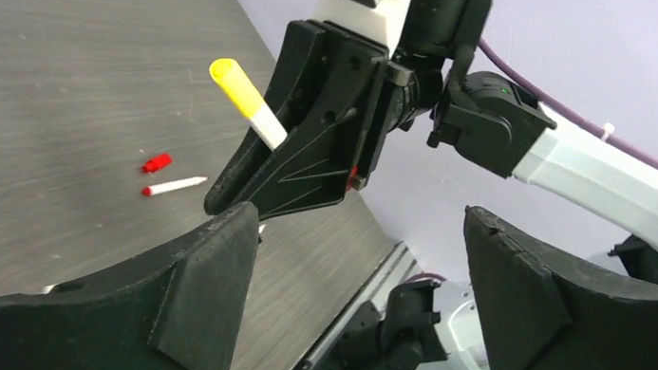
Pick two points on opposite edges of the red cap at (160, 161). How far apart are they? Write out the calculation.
Real size ≈ 3.3 cm
Edge pixels: (143, 170), (171, 156)
Size in the image = √((171 − 143)² + (170 − 156)²) = 31 px
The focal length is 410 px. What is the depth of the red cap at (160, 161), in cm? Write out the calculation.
Depth = focal length × real size / size in the image = 410 × 3.3 / 31 = 43.6 cm
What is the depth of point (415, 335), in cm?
43.8
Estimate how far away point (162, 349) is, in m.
0.08
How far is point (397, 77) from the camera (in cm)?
23.3
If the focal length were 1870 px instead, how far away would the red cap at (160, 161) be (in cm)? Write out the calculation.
Depth = focal length × real size / size in the image = 1870 × 3.3 / 31 = 199.1 cm
